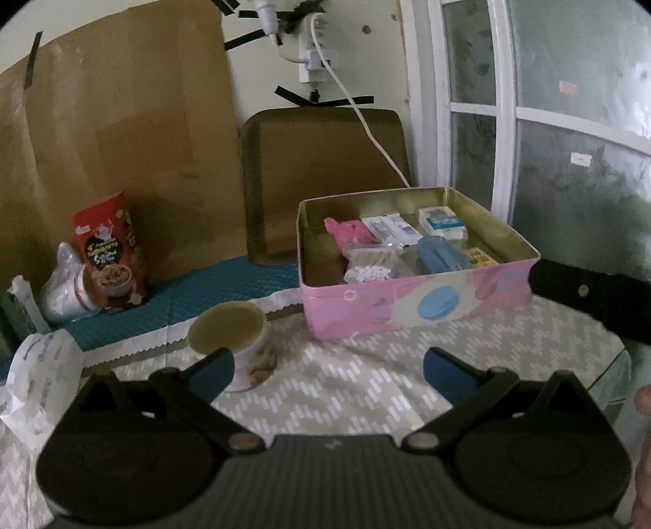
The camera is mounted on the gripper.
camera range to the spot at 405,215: 0.574 m.
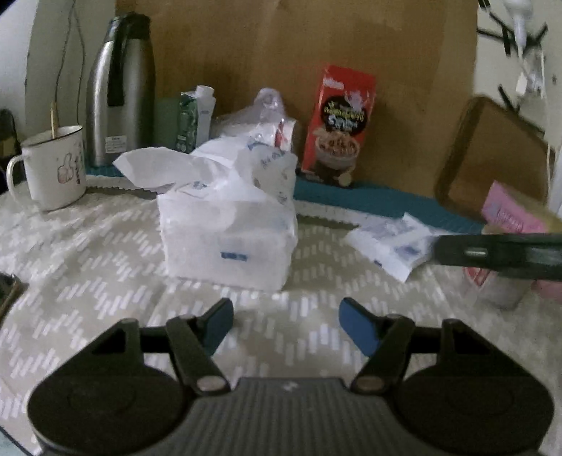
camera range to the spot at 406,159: 0.486 m.
